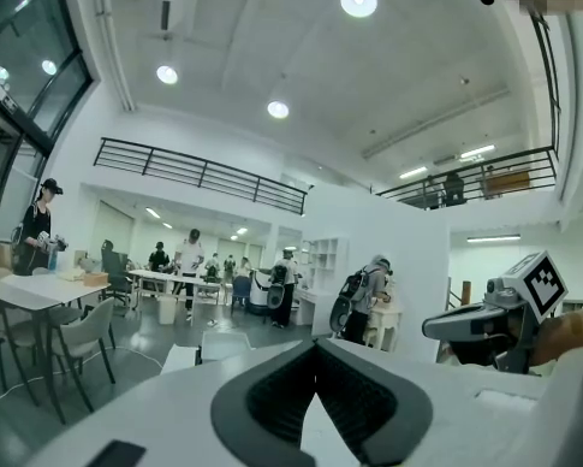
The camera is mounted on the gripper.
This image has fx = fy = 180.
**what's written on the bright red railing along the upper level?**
the railing up there is actually black, and there's no writing to be seen on it.

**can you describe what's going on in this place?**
it's a big white room with a high ceiling and an upper level, seen through a wide, curved lens. several people are standing around at tables and furniture, some wearing caps and what look like backpacks. dark gripper fingers poke in at the bottom, over a pale surface.

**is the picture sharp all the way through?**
no, it's a bit soft and hazy, and the people further back are blurry.

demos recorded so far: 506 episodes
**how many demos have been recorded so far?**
506 episodes

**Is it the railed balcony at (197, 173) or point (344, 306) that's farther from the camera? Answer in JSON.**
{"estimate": "railed balcony at (197, 173)"}

